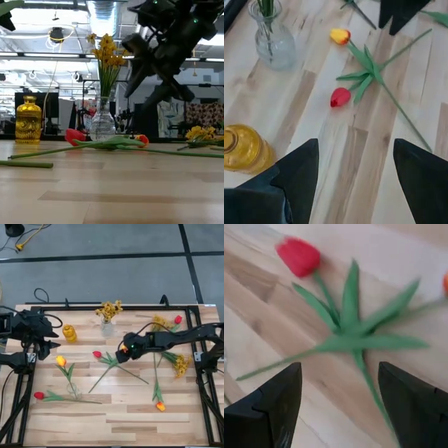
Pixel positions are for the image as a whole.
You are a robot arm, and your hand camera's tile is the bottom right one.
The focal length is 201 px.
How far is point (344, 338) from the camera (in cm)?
19.2
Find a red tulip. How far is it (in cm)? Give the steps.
Location: (298, 254)
Opposite edges: (285, 237), (313, 271)
Size in the image = √((313 − 285)² + (271 − 237)²) = 44 px
True size ≈ 4.6 cm
Depth = focal length × true size ÷ size in the image = 201 × 4.6 ÷ 44 = 21.0 cm
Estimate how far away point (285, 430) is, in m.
0.07
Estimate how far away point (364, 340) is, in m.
0.18
